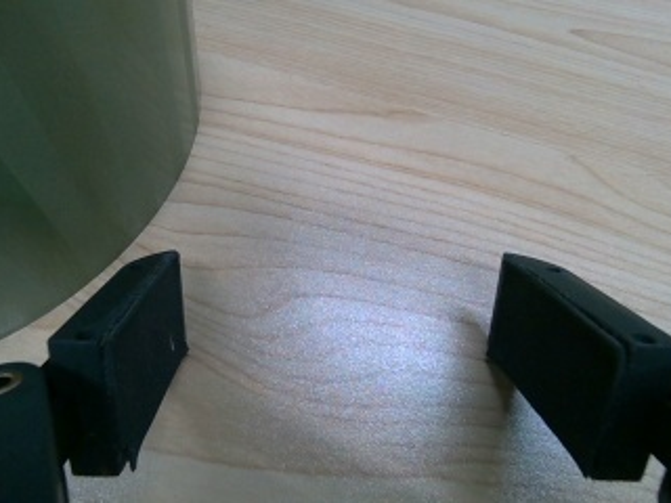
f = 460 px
Prompt: Is it more than 7 cm from the camera to the spot at pixel column 40, row 317? (yes/no)
Response: yes

Prompt: Give the pixel coordinates of the bucket wall.
Response: column 13, row 158

Prompt: Given the spot at pixel column 489, row 34 and the spot at pixel column 420, row 340, return the one farther from the camera. Reply in plain English.
Response: The spot at pixel column 489, row 34 is further.

